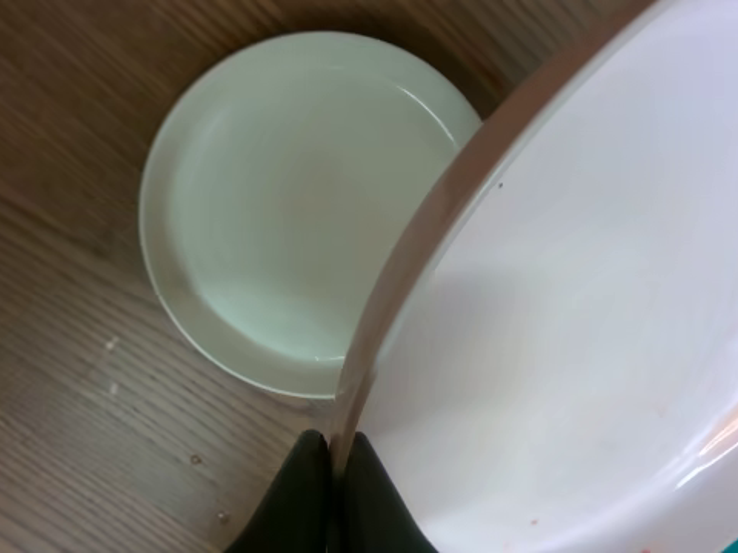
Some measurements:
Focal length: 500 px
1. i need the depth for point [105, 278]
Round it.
approx. 11 in
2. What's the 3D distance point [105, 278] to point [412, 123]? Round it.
approx. 7 in
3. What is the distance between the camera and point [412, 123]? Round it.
approx. 11 in
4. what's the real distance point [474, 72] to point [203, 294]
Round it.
approx. 7 in
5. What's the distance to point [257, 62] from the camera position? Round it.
approx. 10 in
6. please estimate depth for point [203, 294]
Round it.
approx. 11 in
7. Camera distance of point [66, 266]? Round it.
approx. 10 in
